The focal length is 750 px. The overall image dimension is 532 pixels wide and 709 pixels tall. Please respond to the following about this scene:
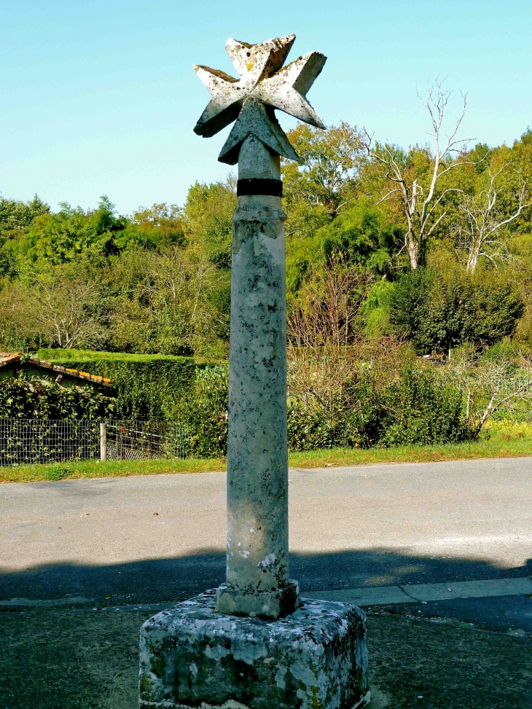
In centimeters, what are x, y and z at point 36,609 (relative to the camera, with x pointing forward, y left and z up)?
(580, 176, -196)

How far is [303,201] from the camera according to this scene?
44.5 metres

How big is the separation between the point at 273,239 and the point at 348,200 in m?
41.8

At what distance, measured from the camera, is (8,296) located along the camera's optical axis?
35.6 metres

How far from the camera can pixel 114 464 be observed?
41.2 ft

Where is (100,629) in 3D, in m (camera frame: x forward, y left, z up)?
(5.11, 1.13, -1.86)

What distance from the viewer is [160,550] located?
762 centimetres

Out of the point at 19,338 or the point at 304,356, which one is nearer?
the point at 304,356

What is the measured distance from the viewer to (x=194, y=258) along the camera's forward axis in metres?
46.0

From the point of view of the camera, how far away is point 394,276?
138 ft

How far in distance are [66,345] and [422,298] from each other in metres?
16.3

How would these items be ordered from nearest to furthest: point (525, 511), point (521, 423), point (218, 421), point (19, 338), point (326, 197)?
point (525, 511) → point (218, 421) → point (521, 423) → point (19, 338) → point (326, 197)

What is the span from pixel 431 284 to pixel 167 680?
32.4m

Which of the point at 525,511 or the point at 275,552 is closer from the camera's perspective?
the point at 275,552

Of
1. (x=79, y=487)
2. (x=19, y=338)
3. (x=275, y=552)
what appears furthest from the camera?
(x=19, y=338)

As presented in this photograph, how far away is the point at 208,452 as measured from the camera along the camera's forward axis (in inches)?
564

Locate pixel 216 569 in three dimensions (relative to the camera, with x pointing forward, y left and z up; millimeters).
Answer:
(6902, 451, -1971)

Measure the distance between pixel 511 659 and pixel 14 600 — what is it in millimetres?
3838

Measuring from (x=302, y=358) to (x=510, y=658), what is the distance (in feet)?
36.3

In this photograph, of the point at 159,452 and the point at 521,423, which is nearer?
the point at 159,452

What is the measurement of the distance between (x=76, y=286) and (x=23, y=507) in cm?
2906

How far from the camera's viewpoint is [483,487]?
1076 centimetres

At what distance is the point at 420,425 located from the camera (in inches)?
586
